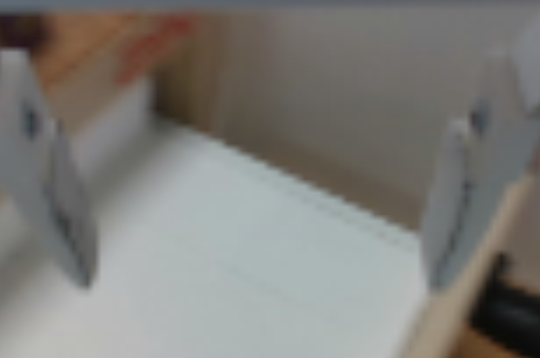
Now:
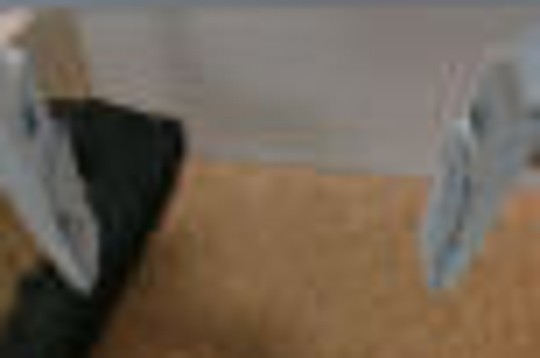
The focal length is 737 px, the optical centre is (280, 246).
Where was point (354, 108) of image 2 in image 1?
out of view
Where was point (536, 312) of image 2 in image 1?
out of view
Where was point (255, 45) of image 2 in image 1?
out of view
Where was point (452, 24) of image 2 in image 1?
out of view
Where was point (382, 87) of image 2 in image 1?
out of view
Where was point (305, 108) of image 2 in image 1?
out of view
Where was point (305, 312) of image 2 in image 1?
out of view
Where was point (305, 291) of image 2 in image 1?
out of view
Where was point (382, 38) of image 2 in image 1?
out of view
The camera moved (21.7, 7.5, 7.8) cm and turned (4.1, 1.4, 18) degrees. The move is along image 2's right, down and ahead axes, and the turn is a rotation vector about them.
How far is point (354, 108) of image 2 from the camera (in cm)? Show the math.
In image 1: out of view, so can't triangulate
Estimated depth ≈ 47.5 cm
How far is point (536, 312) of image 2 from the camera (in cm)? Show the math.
In image 1: out of view, so can't triangulate
Estimated depth ≈ 41.6 cm
